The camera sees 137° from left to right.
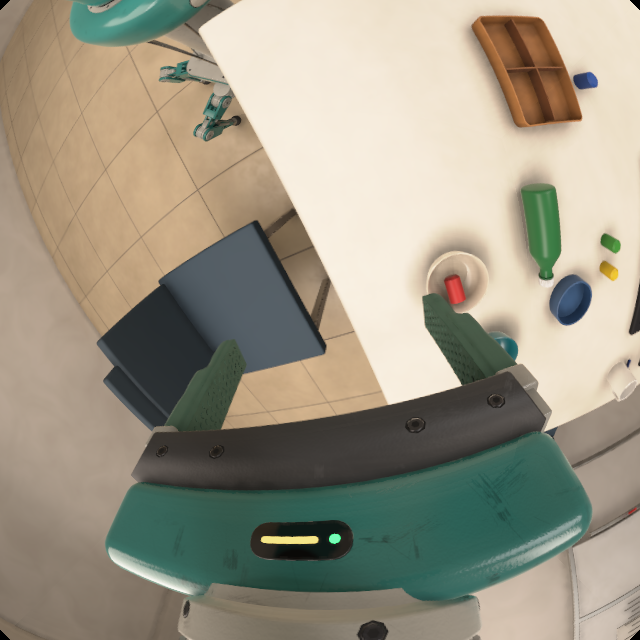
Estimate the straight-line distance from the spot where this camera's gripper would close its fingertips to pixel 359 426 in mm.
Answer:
95

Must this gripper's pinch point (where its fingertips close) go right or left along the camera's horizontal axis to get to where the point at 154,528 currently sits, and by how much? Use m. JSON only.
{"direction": "left", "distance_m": 0.043}

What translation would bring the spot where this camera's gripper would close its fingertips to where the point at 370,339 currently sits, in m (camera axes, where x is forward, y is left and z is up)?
(0.350, -0.091, -0.030)

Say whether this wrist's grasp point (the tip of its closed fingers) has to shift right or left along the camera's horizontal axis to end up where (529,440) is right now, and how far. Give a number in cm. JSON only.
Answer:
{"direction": "right", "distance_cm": 3.8}

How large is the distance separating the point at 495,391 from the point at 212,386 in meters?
0.115

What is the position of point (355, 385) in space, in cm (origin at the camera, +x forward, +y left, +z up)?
(163.4, -22.2, -40.9)

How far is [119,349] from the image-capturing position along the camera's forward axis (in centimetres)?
59.9

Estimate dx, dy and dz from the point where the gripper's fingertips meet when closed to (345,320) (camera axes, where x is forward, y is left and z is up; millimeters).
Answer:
(1223, -126, 5)

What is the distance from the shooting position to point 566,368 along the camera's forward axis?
46.7 cm

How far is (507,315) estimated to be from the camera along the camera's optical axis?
0.425m

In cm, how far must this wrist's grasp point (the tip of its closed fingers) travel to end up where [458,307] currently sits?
33.1

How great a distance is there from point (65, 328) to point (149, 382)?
5.948 feet

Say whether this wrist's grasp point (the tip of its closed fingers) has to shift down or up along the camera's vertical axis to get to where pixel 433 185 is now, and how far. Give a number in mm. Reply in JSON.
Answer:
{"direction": "up", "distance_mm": 203}

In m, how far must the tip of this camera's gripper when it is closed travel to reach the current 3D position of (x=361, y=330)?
0.349

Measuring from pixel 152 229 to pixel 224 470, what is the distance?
1569mm

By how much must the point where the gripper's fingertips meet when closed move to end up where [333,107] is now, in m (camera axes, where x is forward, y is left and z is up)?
(0.139, -0.014, 0.303)

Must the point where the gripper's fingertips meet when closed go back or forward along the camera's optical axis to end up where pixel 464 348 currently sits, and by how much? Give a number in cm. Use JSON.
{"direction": "back", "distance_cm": 6.0}

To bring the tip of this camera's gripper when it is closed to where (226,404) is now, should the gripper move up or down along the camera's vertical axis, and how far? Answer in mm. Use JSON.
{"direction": "down", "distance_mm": 36}

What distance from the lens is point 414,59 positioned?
0.228 meters

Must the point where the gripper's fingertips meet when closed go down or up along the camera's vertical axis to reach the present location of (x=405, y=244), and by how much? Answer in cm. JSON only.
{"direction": "up", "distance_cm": 12.5}
